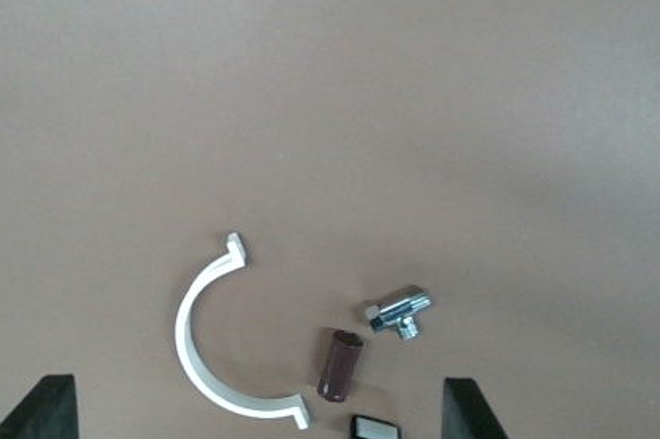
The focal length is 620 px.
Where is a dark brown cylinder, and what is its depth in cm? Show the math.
Location: (345, 351)
Edge pixels: (330, 401), (350, 332)
Size in pixels = √((350 - 330)² + (401 - 332)²) = 72 px
True size ≈ 6.6 cm
Depth = focal length × true size / size in pixels = 620 × 6.6 / 72 = 56.8 cm
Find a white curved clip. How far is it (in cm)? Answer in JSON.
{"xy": [231, 399], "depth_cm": 59.5}
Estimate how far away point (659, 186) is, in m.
0.553
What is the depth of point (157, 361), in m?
0.609
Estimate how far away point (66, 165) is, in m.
0.576
